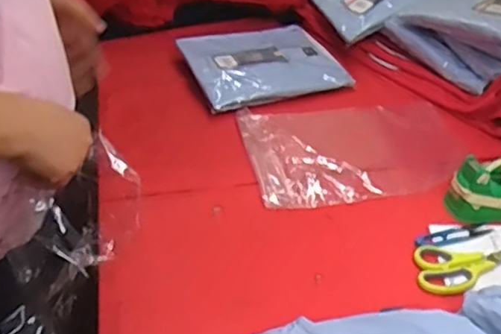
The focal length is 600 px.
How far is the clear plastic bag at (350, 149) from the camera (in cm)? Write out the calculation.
Opposite edges: (249, 160), (465, 152)
True size ~ 32.0 cm
Apparent size = sqrt((465 - 249)**2 + (160 - 152)**2) = 216 px
Depth = focal length * true size / apparent size = 600 * 32.0 / 216 = 88.9 cm
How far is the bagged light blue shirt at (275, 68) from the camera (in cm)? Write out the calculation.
Opposite edges: (176, 41), (354, 82)
True size ~ 32.0 cm
Apparent size = sqrt((354 - 176)**2 + (82 - 41)**2) = 183 px
Depth = focal length * true size / apparent size = 600 * 32.0 / 183 = 104.9 cm
